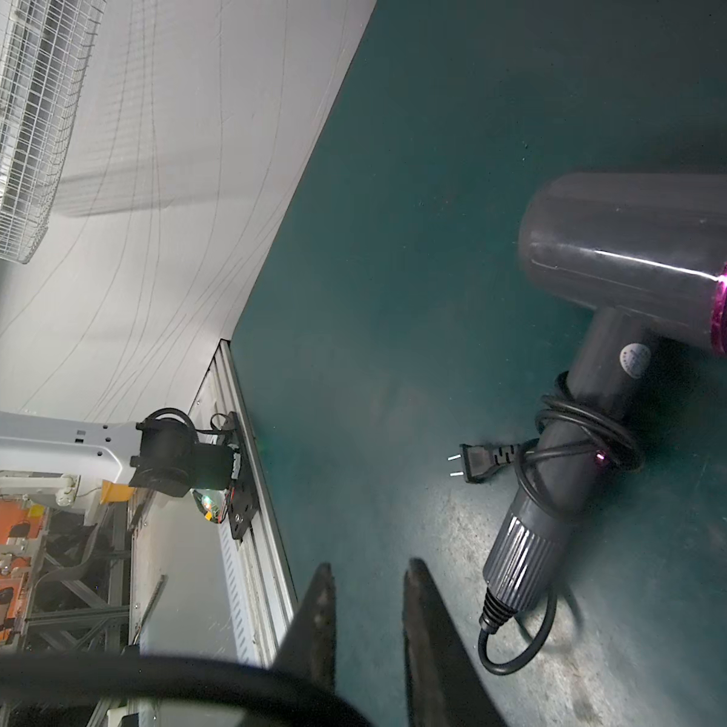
In the approach direction, what's the distance between the fingertips and the grey hair dryer? Report lengths in inches. Leave out the unit. Answer: 4.7
I'm aiming for the grey hair dryer: left or right from here? Answer: right
In the image seen by the wrist camera, must the arm shift upward or downward to aim at the grey hair dryer? Answer: up
